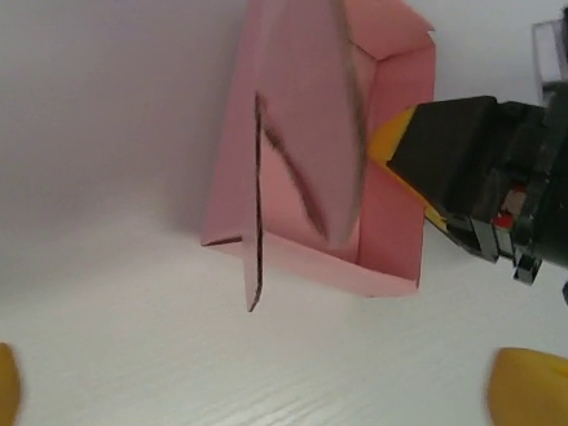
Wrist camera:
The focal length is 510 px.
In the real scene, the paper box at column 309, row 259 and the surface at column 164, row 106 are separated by 10.1 centimetres, point to point.
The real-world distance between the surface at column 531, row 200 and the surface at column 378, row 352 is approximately 11.1 centimetres.
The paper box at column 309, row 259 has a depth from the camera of 23.2 centimetres.
